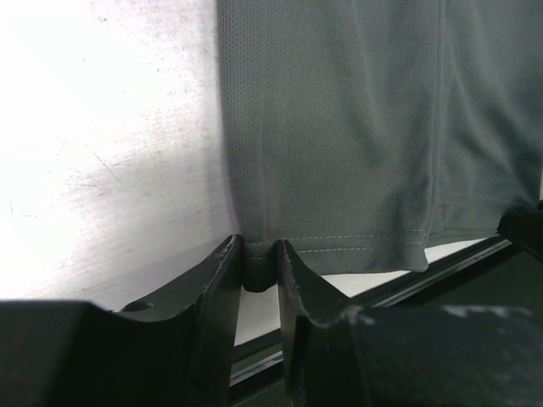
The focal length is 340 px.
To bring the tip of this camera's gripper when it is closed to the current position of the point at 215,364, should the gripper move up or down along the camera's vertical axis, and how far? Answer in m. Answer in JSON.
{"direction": "down", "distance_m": 0.022}

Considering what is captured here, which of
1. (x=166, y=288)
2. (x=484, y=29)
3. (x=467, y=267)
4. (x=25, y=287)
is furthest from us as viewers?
(x=467, y=267)

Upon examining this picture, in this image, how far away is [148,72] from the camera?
0.13 metres

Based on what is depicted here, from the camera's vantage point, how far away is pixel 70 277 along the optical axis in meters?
0.13

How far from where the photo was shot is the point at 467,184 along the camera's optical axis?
0.19 m

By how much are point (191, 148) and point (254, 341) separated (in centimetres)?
9.8

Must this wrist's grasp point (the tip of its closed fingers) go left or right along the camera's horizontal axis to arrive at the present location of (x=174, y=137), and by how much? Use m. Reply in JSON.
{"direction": "left", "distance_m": 0.034}

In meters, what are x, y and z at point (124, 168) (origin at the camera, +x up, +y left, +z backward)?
(0.015, 0.057, -0.130)

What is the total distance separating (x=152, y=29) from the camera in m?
0.13

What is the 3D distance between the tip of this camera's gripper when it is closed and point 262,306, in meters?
0.03

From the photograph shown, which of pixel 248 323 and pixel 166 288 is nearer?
pixel 166 288

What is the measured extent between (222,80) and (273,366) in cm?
14.2

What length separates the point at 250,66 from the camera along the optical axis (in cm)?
13.7

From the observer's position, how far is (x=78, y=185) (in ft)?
0.41

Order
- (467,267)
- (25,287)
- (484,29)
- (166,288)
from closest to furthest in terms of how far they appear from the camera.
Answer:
1. (166,288)
2. (25,287)
3. (484,29)
4. (467,267)

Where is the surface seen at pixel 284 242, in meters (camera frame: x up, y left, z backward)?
(-0.014, -0.006, -0.134)

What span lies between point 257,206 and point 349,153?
5.3cm

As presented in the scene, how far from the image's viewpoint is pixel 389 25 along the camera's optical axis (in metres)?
0.16

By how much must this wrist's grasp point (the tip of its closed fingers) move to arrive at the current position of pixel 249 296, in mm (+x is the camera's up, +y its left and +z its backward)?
(-26, 5, -11)

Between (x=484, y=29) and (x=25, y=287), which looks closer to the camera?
(x=25, y=287)

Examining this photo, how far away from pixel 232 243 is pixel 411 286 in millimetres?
126

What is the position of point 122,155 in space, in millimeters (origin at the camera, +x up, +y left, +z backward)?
(20, 57, -129)

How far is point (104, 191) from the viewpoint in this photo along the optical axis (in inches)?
5.07

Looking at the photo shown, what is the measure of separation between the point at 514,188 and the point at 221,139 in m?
0.19

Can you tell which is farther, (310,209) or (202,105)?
(310,209)

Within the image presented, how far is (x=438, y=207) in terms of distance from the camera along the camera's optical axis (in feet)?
0.60

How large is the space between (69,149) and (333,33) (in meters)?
0.12
